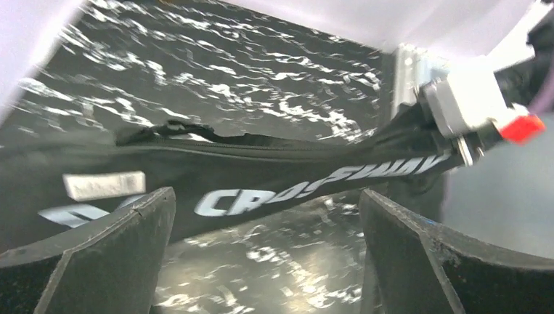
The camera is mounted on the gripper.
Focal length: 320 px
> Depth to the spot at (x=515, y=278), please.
56 millimetres.
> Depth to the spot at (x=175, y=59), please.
676 millimetres.
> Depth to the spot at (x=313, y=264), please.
548 millimetres.
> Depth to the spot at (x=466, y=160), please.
269 millimetres.
